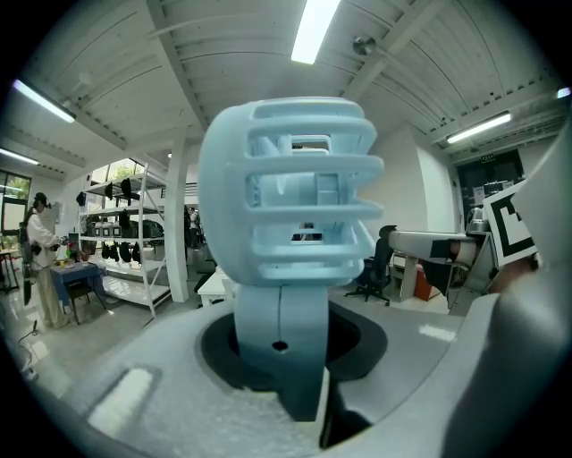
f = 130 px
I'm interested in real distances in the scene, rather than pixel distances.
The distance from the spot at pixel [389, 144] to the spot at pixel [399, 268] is 224.7 centimetres.
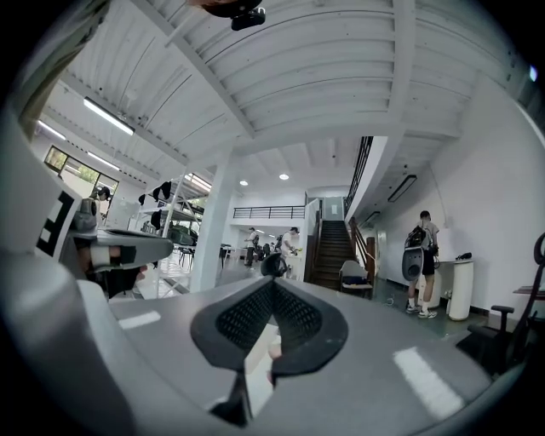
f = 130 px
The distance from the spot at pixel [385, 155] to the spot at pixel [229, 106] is 235.1 centimetres.
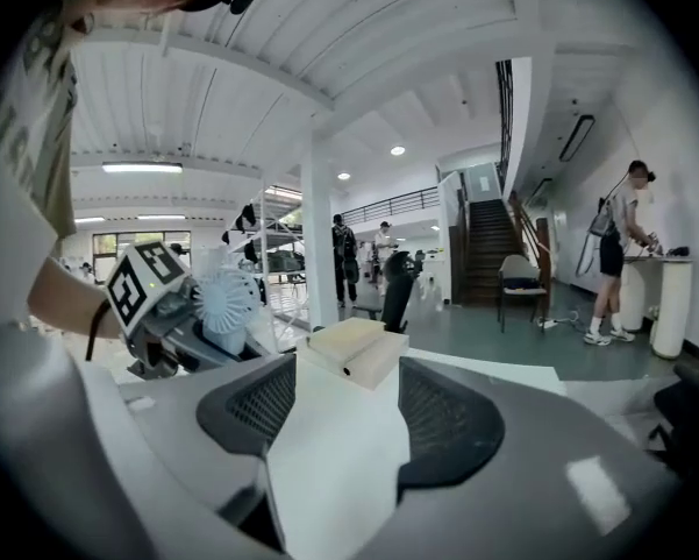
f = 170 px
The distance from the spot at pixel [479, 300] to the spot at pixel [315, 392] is 317.2 centimetres.
